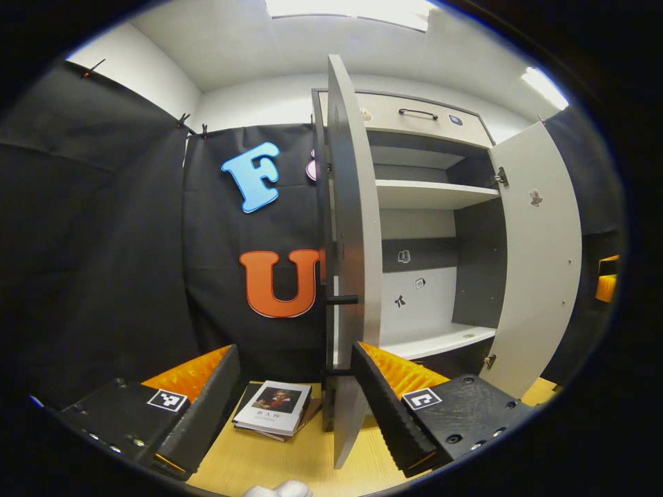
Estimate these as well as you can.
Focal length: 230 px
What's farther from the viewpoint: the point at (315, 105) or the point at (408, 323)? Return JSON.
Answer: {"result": "point at (408, 323)"}
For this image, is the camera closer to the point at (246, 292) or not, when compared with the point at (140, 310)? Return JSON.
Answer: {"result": false}
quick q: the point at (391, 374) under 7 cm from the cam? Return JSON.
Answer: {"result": false}
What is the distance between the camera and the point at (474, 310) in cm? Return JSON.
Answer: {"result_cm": 59.8}
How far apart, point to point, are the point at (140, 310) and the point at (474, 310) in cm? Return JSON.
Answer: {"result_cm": 109.6}
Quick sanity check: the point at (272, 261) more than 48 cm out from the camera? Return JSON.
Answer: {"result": true}
